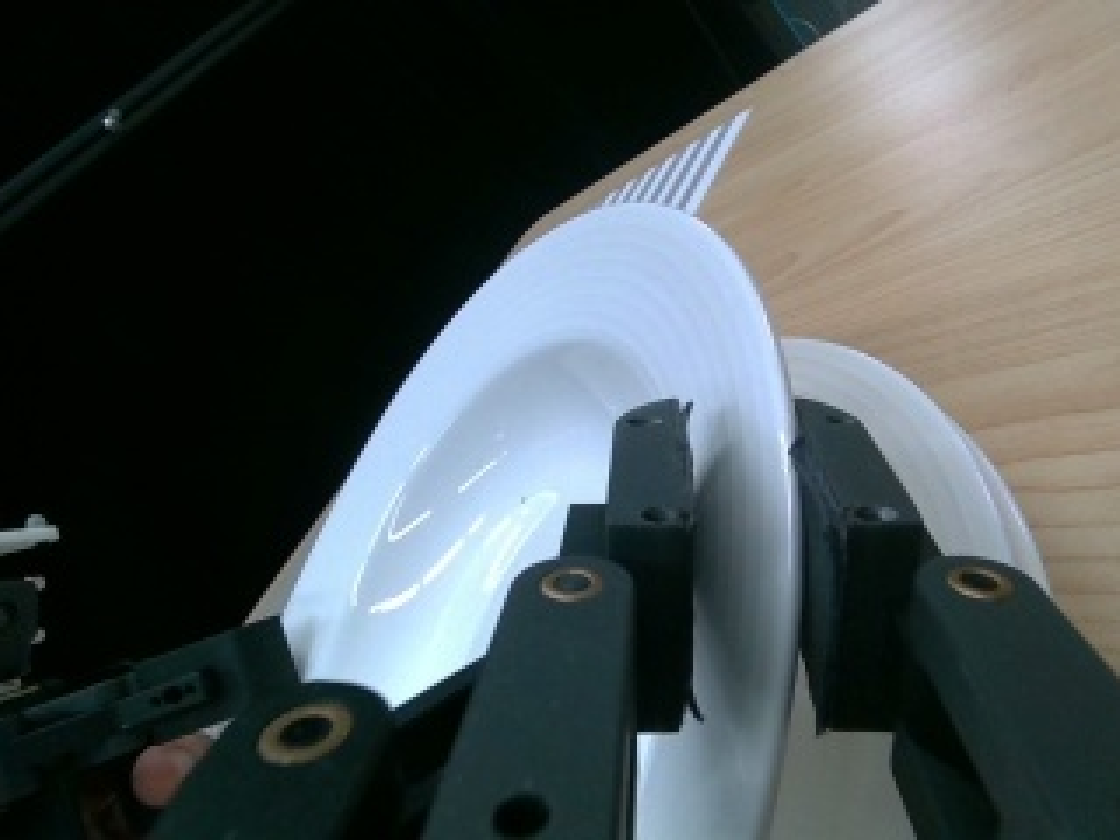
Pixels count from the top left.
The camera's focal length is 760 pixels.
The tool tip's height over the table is 77 mm.
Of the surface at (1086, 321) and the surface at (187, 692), the surface at (1086, 321) is lower.
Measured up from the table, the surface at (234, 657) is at 81 mm.
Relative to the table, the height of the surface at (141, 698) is 92 mm.
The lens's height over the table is 140 mm.
